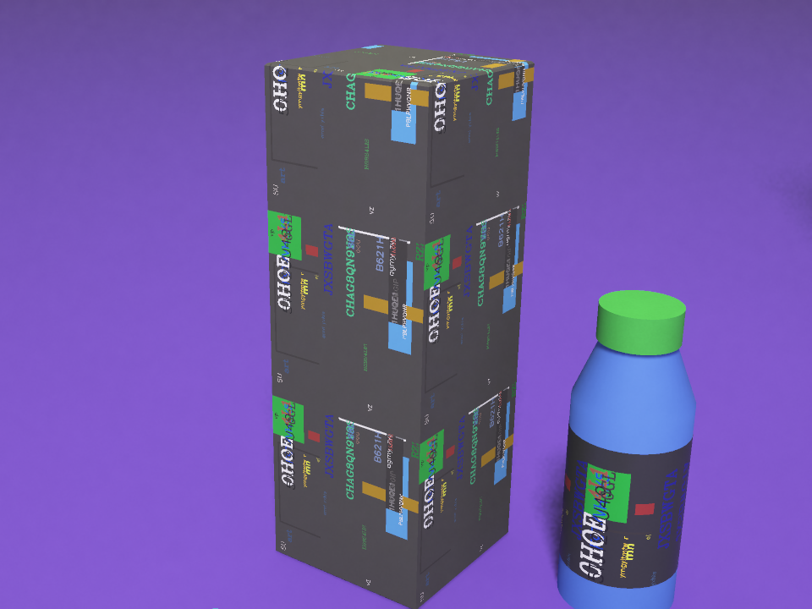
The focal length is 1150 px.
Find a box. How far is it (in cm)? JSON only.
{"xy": [395, 308], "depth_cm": 38.9}
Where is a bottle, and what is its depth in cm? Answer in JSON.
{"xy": [628, 458], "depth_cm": 39.6}
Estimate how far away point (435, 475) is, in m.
0.413
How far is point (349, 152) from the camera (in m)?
0.382
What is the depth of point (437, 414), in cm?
40.5
